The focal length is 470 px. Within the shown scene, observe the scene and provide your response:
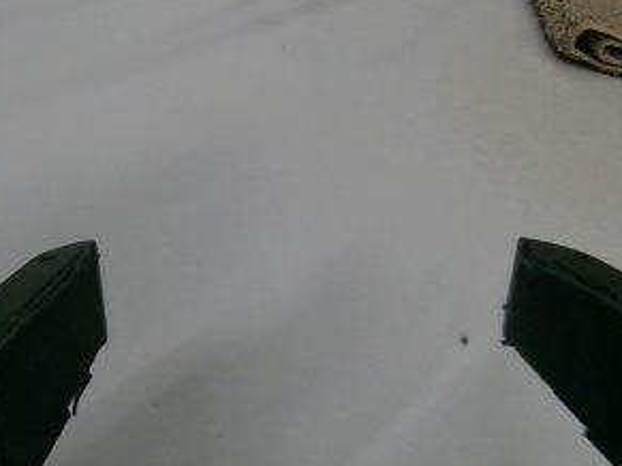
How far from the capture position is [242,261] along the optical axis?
0.156m

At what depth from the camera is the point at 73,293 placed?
7.5 cm

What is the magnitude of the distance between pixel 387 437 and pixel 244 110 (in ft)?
0.459

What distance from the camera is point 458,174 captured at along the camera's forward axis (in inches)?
7.97

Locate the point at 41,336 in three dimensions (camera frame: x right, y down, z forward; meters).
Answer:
(-0.040, 0.015, 0.065)

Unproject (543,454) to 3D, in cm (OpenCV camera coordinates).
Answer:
(6.5, 6.3, 13.9)

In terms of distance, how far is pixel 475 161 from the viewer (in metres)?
0.209

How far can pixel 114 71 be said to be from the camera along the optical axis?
0.200 metres

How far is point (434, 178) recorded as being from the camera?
198 millimetres

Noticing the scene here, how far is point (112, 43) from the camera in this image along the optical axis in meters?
0.212

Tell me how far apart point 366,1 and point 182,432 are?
0.255 meters

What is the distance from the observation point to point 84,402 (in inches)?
4.71

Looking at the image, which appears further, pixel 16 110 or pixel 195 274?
pixel 16 110

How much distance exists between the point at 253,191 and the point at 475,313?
3.50 inches

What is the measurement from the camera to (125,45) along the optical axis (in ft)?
0.696

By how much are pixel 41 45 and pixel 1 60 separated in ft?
0.065

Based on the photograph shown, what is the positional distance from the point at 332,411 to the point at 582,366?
0.071 meters

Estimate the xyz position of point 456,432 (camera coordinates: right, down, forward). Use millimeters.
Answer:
(41, 57, 137)

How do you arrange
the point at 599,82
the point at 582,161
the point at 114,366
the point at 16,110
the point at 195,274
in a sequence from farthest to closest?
the point at 599,82, the point at 582,161, the point at 16,110, the point at 195,274, the point at 114,366

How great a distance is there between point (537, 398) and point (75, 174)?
172 mm

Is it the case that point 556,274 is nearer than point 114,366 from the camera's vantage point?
Yes

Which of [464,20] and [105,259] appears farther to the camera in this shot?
[464,20]

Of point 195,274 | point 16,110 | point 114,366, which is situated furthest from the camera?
point 16,110
